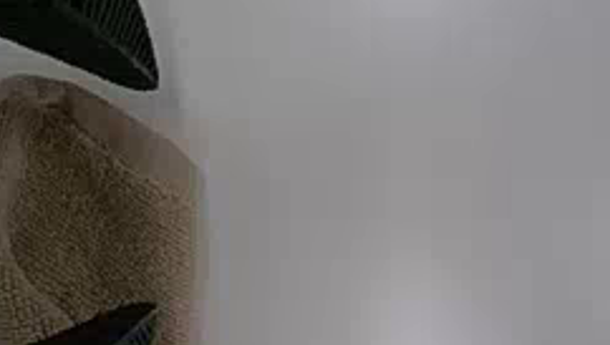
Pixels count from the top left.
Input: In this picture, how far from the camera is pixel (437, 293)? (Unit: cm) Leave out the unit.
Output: 31.2
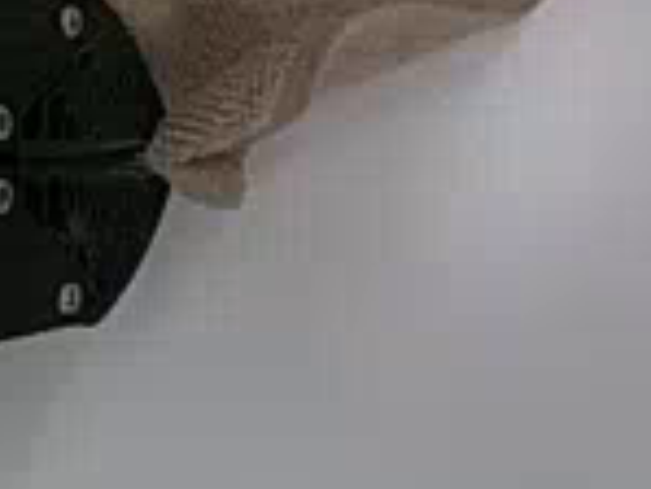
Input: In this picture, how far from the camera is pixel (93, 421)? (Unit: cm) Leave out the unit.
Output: 24.4
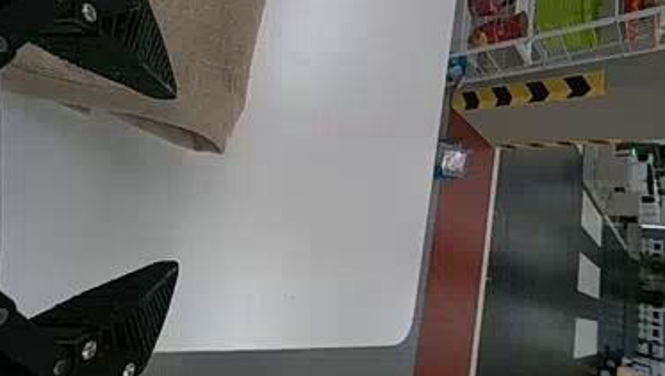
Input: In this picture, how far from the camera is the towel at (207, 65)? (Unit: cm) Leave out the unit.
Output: 28.8
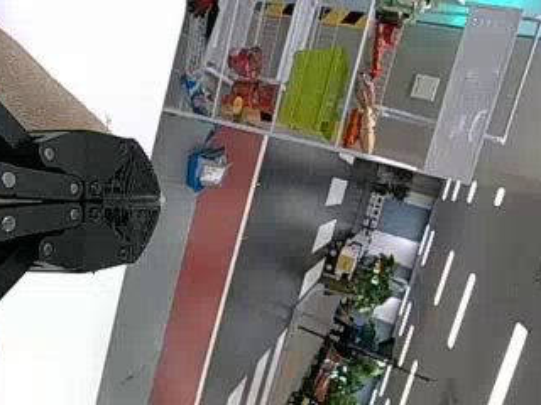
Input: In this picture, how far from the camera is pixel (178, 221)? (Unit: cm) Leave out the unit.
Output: 229.7
